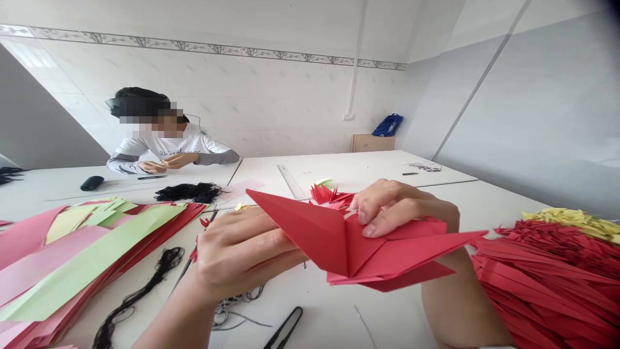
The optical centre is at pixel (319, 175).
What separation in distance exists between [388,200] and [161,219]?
58.9 centimetres

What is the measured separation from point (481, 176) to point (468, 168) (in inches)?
4.86

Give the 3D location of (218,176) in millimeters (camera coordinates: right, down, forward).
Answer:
(-513, 10, 776)

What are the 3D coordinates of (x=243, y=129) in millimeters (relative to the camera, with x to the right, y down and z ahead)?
(-933, -731, 1862)

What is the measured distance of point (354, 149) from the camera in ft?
7.41

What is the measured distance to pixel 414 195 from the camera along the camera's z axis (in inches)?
5.06

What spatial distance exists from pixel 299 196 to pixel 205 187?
0.37 metres

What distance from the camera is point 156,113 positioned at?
0.70 m

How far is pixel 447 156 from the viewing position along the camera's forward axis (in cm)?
148.0

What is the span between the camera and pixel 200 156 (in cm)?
76.1

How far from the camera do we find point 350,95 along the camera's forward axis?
1794 millimetres

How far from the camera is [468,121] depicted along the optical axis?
48.56 inches

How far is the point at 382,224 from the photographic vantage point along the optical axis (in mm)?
110

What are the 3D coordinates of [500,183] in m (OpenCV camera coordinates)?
(1.380, 0.085, 1.168)

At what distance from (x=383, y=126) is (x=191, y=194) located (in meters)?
2.28

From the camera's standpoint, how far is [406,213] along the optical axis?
10.8 cm

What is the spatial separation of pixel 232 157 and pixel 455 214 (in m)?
1.05
